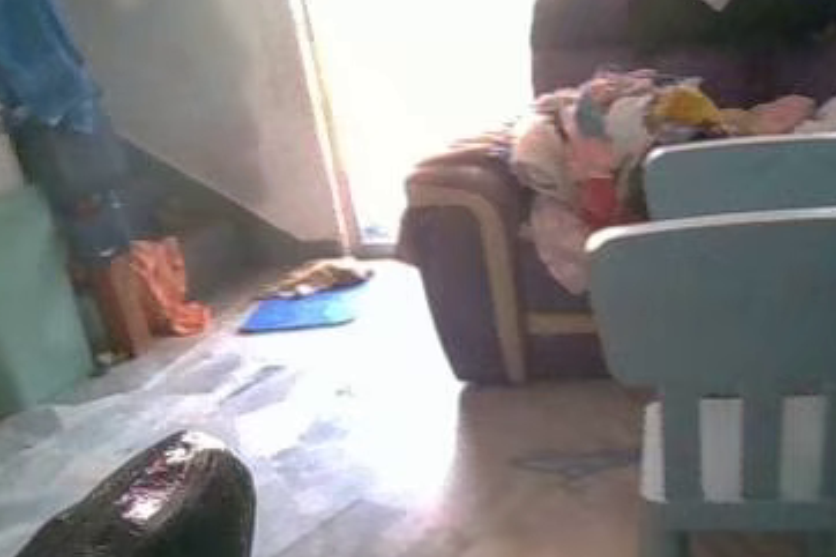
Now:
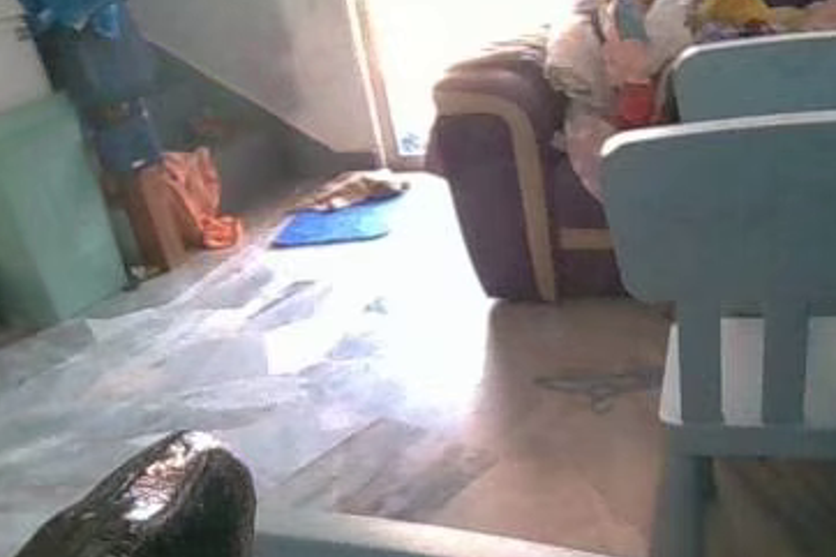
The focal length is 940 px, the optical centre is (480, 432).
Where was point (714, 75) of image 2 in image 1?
[682, 173]
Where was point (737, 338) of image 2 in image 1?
[715, 418]
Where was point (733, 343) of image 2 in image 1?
[711, 422]
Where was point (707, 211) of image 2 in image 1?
[688, 300]
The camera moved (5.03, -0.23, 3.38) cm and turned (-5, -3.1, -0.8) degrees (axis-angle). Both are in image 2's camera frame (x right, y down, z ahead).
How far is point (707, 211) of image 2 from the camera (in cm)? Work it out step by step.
Same point in image 1: (688, 300)
Lens distortion: small
Corrected for the turn = (688, 300) rotated by (5, 3.1, 0.8) degrees = (748, 216)
Disparity in x = 748 - 707 = 41 px
Pixels from centre = 748 - 480 = 268 px
Depth = (focal length * move right - pixels from centre * move ahead) / disparity = (940 * 5.03 - 268 * 3.38) / 41 = (4728.2 - 905.84) / 41 = 3822.36 / 41 = 93.2 cm
